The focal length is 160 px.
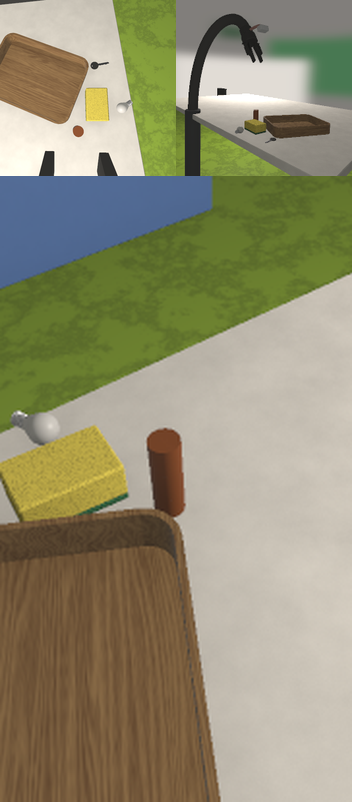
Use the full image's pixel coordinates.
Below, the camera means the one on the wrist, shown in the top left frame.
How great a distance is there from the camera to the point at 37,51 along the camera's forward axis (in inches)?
18.41

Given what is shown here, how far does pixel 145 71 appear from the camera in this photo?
118.8 centimetres

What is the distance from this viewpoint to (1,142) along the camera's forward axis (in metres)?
0.402

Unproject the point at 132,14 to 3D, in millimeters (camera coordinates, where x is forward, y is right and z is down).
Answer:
(1289, 341, -581)

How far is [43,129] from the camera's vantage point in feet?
1.385

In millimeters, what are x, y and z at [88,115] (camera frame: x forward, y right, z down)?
(406, 0, 73)

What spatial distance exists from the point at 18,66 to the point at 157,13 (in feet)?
4.097

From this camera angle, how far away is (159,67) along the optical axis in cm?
120.7

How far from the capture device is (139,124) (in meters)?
1.098

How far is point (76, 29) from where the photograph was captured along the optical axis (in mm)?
502

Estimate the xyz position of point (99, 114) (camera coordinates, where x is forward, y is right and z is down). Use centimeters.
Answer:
(41.0, 2.7, 6.8)

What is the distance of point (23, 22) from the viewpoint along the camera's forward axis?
0.488m

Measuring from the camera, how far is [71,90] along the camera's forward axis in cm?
45.2
